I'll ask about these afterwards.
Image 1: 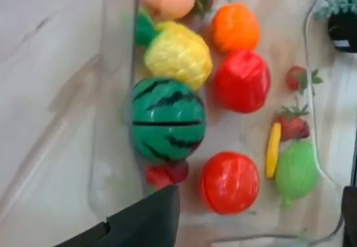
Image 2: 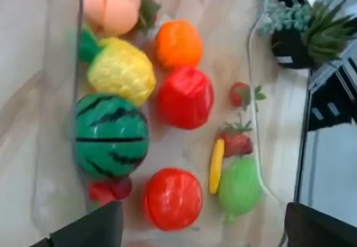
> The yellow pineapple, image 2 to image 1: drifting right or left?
right
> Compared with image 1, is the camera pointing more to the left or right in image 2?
right
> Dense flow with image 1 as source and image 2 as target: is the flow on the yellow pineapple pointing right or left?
left
